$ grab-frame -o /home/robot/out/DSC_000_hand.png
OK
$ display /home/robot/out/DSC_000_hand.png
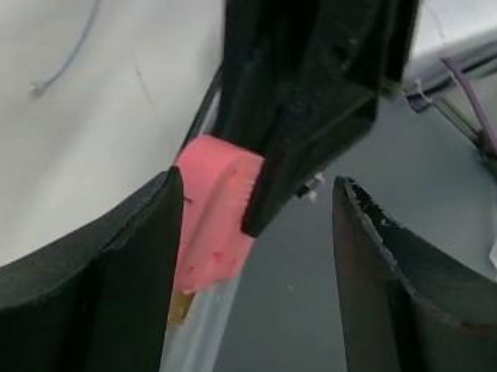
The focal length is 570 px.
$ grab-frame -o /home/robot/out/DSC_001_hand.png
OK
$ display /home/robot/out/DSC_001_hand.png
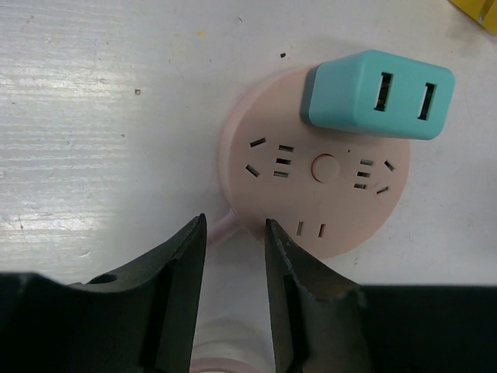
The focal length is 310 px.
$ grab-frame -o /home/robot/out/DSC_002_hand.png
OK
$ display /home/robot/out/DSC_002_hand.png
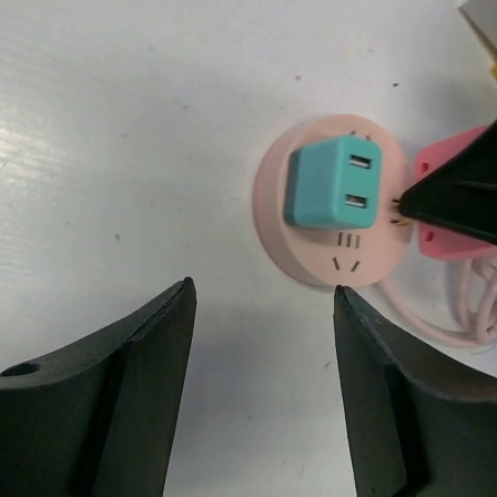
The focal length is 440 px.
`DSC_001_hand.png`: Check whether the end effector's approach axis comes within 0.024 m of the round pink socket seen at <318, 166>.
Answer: no
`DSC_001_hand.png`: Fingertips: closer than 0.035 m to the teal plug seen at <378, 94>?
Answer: no
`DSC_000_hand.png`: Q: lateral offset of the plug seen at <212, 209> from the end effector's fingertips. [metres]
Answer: Roughly 0.017 m to the left.
